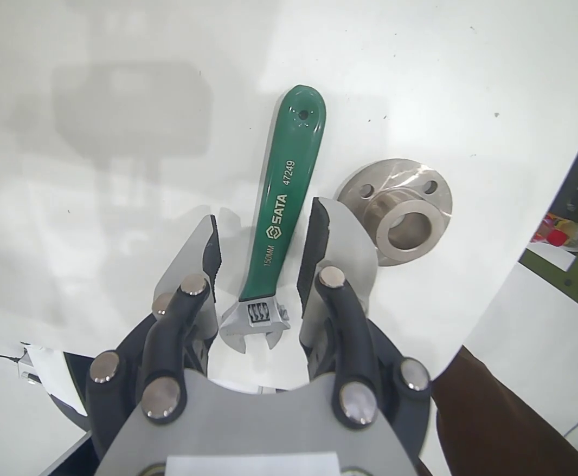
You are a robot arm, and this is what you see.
Roughly how far is the white worktop at (92, 173) from the wrench at (287, 184) in the actual scene (cm)?
Answer:
Approx. 10.1 cm.
From the camera's point of view, is the white worktop at (92, 173) more than 9.5 cm away? (Y/N)
Answer:
Y.
How far into the scene is the wrench at (287, 184), counting from the camera (cm)?
Answer:
Approx. 12.3 cm.
